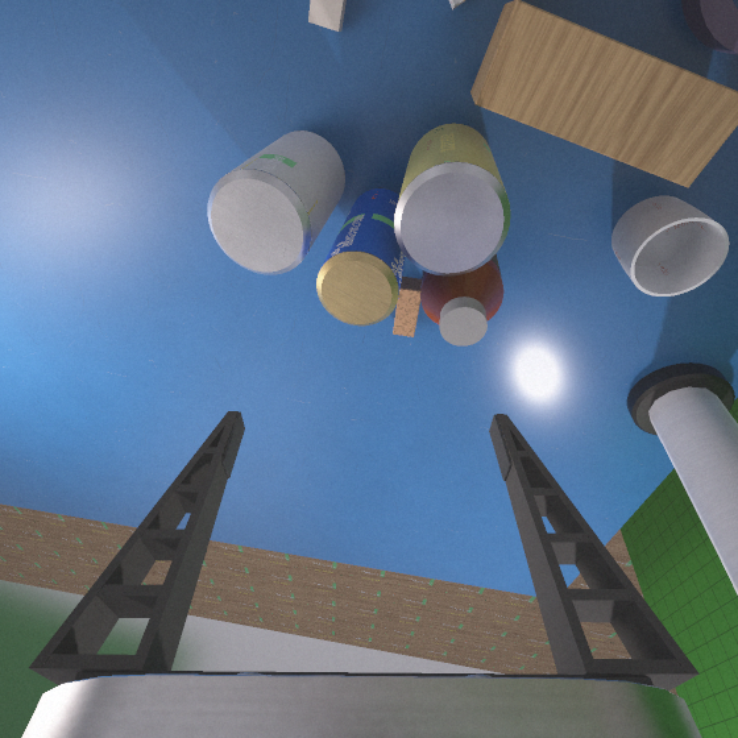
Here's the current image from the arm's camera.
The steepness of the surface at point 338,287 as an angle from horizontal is 0°.
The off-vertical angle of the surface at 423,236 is 90°.
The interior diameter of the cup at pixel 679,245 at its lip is 5.5 centimetres.
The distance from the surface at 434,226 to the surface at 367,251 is 4.2 centimetres.
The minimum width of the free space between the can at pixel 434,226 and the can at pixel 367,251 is 0.8 centimetres.
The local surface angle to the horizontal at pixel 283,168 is 90°.
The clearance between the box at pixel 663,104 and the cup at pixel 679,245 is 2.4 centimetres.
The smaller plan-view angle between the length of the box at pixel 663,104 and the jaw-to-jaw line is 16°.
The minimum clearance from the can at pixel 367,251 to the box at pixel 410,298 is 3.1 centimetres.
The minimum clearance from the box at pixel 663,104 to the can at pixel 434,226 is 1.9 centimetres.
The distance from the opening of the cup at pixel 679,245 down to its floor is 4.5 centimetres.
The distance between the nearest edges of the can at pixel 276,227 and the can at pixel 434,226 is 5.1 centimetres.
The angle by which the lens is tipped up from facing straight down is 40°.
